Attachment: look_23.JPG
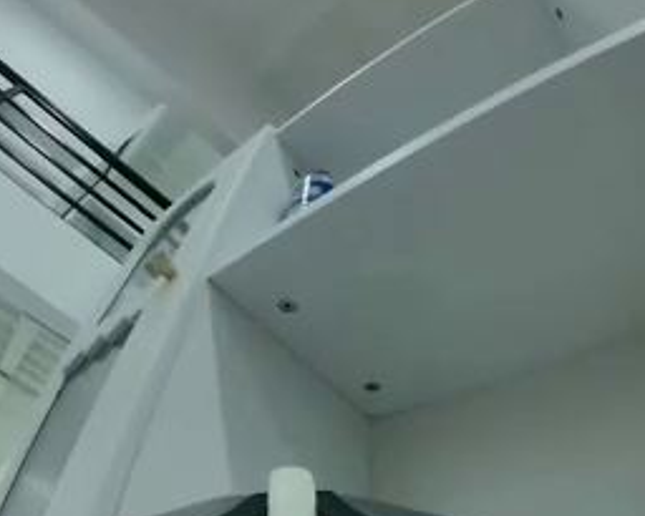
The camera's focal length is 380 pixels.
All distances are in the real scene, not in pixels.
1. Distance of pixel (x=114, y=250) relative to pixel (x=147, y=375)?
Approx. 2.303 m
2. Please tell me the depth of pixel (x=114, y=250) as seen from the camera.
Approx. 2.168 m
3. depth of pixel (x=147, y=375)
Approx. 0.196 m
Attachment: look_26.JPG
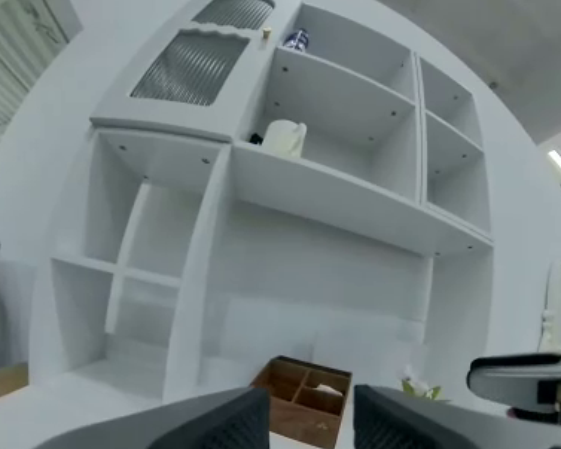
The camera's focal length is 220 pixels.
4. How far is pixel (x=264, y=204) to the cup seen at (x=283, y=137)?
Approx. 0.216 m
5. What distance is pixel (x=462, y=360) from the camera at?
Approx. 0.423 m
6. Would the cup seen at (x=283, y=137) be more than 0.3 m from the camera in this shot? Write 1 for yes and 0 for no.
1
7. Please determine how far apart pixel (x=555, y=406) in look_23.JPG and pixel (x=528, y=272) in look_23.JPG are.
Approx. 0.123 m
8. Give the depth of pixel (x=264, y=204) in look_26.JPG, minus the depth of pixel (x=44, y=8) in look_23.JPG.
-2.053 m
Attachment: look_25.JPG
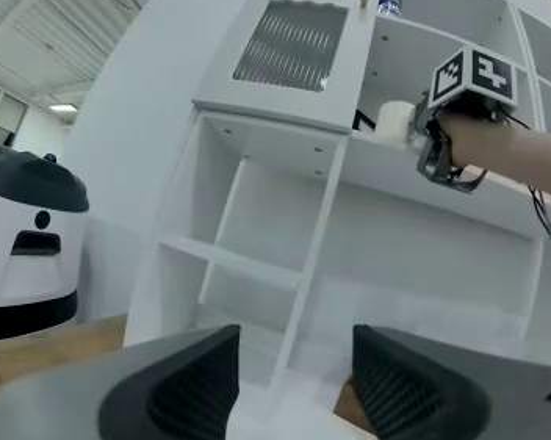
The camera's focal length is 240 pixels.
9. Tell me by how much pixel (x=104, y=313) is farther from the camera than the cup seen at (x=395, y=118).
Approx. 0.411 m
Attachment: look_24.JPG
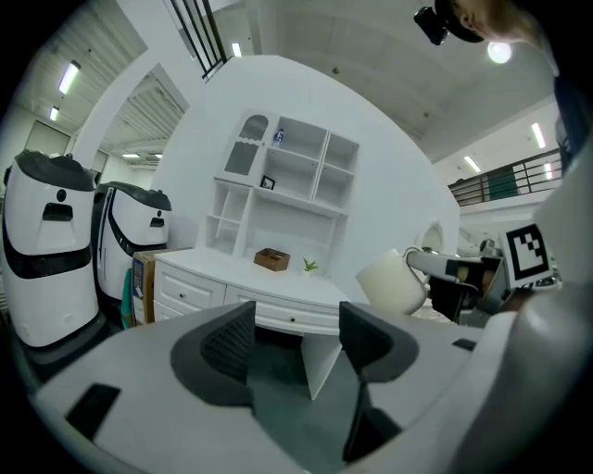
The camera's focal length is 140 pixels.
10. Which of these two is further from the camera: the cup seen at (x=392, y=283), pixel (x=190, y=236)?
Pixel (x=190, y=236)
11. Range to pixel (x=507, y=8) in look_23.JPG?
Approx. 0.399 m
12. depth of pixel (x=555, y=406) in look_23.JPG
Approx. 0.275 m
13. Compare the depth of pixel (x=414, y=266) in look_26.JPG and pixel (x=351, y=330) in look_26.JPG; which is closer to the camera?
Pixel (x=351, y=330) in look_26.JPG
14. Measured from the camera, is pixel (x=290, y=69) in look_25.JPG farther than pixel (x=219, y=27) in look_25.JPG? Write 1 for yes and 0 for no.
0
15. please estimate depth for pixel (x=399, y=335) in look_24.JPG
Approx. 0.043 m
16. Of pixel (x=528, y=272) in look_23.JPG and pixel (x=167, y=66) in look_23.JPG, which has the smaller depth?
Pixel (x=528, y=272) in look_23.JPG
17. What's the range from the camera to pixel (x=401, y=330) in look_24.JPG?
Approx. 0.046 m
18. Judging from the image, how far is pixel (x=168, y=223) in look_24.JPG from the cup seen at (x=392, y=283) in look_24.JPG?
Approx. 1.516 m
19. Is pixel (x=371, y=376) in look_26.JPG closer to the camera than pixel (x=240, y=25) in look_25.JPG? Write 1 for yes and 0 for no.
0
